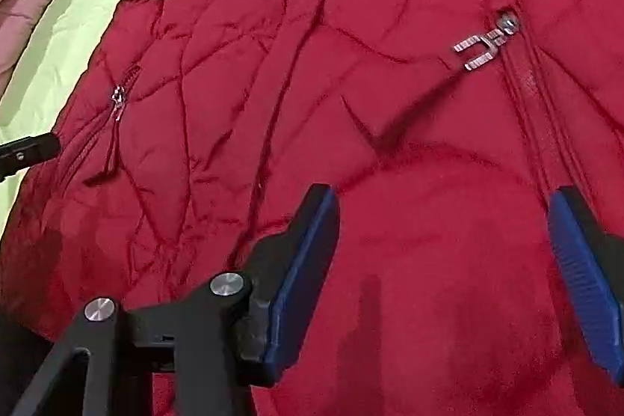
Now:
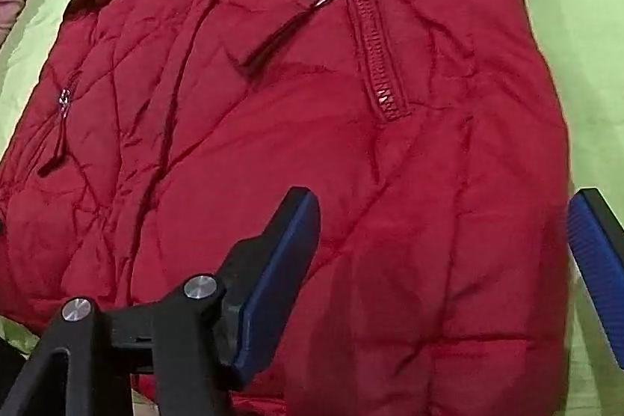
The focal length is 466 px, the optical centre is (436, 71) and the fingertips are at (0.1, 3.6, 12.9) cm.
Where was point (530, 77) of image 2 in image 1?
out of view
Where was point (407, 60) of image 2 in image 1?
[596, 175]
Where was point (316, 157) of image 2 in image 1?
[483, 279]
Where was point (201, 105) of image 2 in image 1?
[308, 163]
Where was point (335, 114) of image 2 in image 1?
[508, 233]
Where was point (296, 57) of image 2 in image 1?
[443, 135]
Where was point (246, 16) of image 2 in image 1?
[367, 58]
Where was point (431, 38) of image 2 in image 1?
[621, 148]
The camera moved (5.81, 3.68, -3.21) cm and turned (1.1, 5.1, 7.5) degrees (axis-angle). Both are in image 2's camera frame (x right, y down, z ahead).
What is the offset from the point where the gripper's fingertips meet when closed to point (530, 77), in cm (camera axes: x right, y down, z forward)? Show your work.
In image 1: out of view, so can't triangulate
Estimated depth ≈ 16.2 cm
Right of the camera = (x − centre x) × depth ÷ focal length = (530 − 436) × 16.2 ÷ 466 = 3.3 cm
Down from the camera = (y − centre y) × depth ÷ focal length = (77 − 71) × 16.2 ÷ 466 = 0.2 cm
Offset = (right, down, depth) − fingertips = (3.3, 0.2, 16.2) − (0.1, 3.6, 12.9) = (3.2, -3.4, 3.3) cm
Between the fingers? no
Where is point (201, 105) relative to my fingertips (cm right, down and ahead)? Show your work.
In image 1: (308, 163)
Lens distortion: noticeable, but triangulation still works here
Without the rotation = (308, 163) rotated by (-1.1, -5.1, -7.5) degrees = (276, 194)
Shift in y = 194 − 105 = 89 px
Pixels from centre = 194 − 71 = 123 px
Depth = (focal length × move down − pixels from centre × move ahead) ÷ shift = (466 × 3.68 − 123 × (-3.21)) ÷ 89 = (1714.88 − (-394.83)) ÷ 89 = 2109.71 ÷ 89 = 23.7 cm
Right of the camera ≈ -13.2 cm
Down from the camera ≈ 1.9 cm
Offset = (right, down, depth) − fingertips = (-13.2, 1.9, 23.7) − (0.1, 3.6, 12.9) = (-13.3, -1.7, 10.8) cm
Between the fingers? no
